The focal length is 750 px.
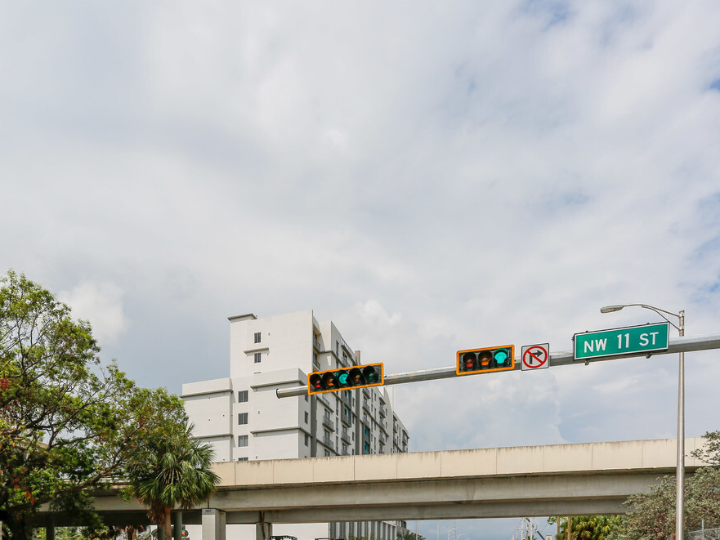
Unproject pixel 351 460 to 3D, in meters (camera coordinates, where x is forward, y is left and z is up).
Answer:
(44.79, 0.52, -11.46)

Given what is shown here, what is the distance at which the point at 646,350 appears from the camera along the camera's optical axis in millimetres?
17872

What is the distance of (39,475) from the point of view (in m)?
34.2

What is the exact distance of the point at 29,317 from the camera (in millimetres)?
35553

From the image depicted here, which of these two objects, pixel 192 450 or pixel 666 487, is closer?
pixel 666 487

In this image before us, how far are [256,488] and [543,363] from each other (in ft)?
106

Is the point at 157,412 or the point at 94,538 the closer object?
the point at 157,412

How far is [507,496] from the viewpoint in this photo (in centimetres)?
4345

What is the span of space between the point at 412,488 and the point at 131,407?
17.5 meters

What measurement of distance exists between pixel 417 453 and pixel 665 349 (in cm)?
2771

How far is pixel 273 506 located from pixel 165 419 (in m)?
11.0

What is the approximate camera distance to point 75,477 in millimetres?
37169

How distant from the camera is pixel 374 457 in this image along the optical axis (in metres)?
44.3

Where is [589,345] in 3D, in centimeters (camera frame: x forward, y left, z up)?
(1832, -549, -181)

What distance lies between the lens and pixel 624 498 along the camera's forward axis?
4285cm

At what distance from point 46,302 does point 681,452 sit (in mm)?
28884

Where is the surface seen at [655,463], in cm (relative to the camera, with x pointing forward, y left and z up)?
(4000, -1533, -1012)

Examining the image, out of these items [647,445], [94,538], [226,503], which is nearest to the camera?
[647,445]

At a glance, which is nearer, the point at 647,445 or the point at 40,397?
the point at 40,397

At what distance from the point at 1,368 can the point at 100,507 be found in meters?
21.0

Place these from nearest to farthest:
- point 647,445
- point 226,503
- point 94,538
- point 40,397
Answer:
point 40,397 → point 647,445 → point 226,503 → point 94,538

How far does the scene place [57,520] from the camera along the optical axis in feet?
171

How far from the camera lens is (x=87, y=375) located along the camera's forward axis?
36499 millimetres
